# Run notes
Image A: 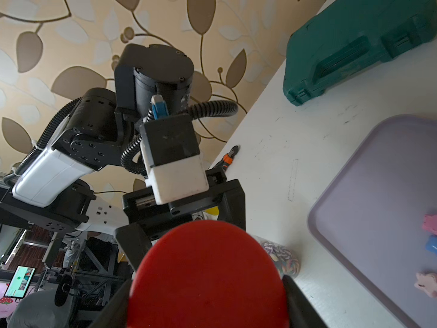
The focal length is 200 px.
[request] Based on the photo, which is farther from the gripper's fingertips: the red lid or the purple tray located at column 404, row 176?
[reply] purple tray
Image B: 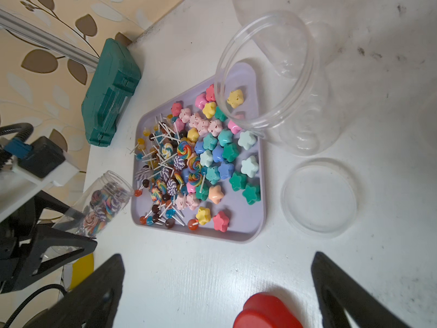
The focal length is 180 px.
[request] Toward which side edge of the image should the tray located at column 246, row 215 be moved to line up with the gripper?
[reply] left
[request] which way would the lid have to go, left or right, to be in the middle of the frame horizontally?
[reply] left
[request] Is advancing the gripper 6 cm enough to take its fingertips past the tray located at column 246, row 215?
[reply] no
